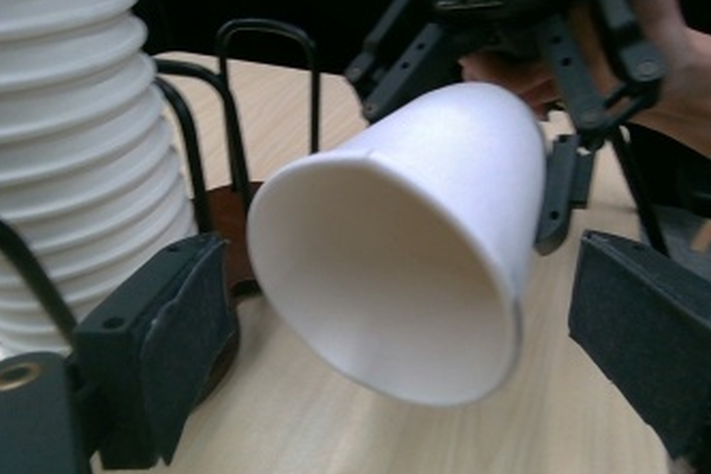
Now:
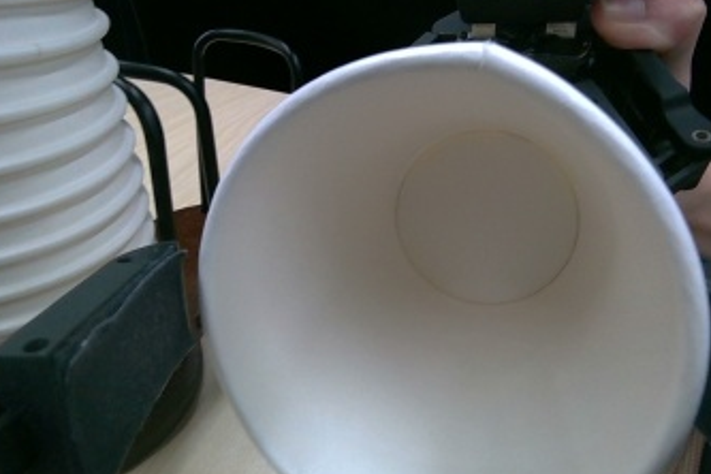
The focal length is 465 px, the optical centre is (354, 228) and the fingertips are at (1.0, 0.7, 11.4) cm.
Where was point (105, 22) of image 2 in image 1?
[143, 31]
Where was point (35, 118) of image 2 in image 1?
[90, 122]
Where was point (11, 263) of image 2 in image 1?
[80, 244]
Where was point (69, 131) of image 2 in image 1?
[118, 131]
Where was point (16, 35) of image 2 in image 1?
[73, 53]
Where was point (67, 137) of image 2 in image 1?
[116, 137]
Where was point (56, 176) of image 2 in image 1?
[110, 170]
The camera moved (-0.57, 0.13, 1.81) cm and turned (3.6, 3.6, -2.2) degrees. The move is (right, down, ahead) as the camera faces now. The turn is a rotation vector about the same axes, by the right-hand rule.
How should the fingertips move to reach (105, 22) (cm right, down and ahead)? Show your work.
In image 1: (143, 31)
Lens distortion: small
With the camera's turn undone = (143, 31) rotated by (-3.6, -3.6, 2.2) degrees = (120, 51)
Parallax in y = 51 - 22 = 29 px
Pixels from centre = 51 - 228 = -177 px
Depth = (focal length × move down - pixels from centre × move ahead) / parallax = (465 × 0.13 - (-177) × 1.81) / 29 = (60.45 - (-320.37)) / 29 = 380.82 / 29 = 13.1 cm
Right of the camera = (x - centre x) × depth / focal length = (105 - 354) × 13.1 / 465 = -7.0 cm
Down from the camera = (y - centre y) × depth / focal length = (22 - 228) × 13.1 / 465 = -5.8 cm
Offset = (right, down, depth) - fingertips = (-7.0, -5.8, 13.1) - (1.0, 0.7, 11.4) = (-8.0, -6.5, 1.7) cm
Is that point where the fingertips would close? no
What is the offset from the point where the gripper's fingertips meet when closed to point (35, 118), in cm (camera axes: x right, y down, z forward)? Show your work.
In image 1: (90, 122)
Lens distortion: small
With the camera's turn undone = (90, 122) rotated by (-3.6, -3.6, 2.2) degrees = (58, 138)
Parallax in x = 58 - 35 = 23 px
Pixels from centre = 58 - 354 = -296 px
Depth = (focal length × move right - pixels from centre × move ahead) / parallax = (465 × (-0.57) - (-296) × 1.81) / 23 = (-265.05 - (-535.76)) / 23 = 270.71 / 23 = 11.8 cm
Right of the camera = (x - centre x) × depth / focal length = (35 - 354) × 11.8 / 465 = -8.1 cm
Down from the camera = (y - centre y) × depth / focal length = (118 - 228) × 11.8 / 465 = -2.8 cm
Offset = (right, down, depth) - fingertips = (-8.1, -2.8, 11.8) - (1.0, 0.7, 11.4) = (-9.1, -3.5, 0.4) cm
Is that point where the fingertips would close? no
